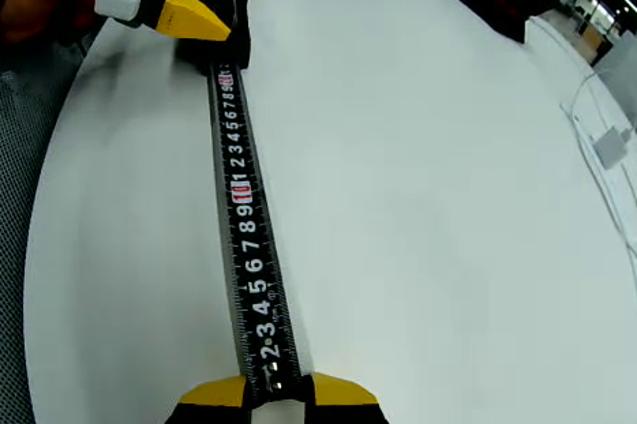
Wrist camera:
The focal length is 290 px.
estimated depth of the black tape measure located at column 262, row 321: 11.3 cm
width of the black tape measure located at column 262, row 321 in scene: 2.2 cm
